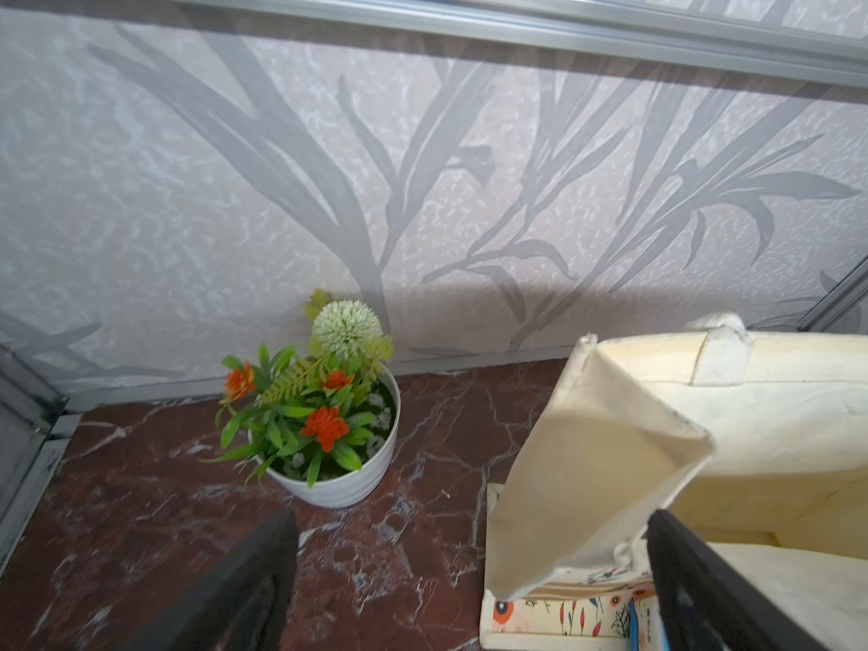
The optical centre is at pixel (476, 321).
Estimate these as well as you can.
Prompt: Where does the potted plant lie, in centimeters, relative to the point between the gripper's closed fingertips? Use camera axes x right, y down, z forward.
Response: (-12.0, 1.7, 18.0)

